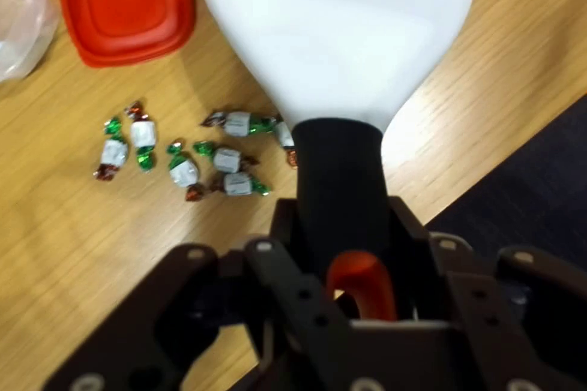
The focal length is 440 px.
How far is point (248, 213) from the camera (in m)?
0.40
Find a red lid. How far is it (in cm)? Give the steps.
Location: (125, 8)
Edges: (62, 13), (195, 13)
Span in the image = 195 - 62 = 133 px
Actual span: about 11.7 cm
Distance from the camera = focal length * actual span / span in the image = 440 * 11.7 / 133 = 38.7 cm
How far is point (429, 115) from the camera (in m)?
0.39
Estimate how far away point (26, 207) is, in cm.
40.6
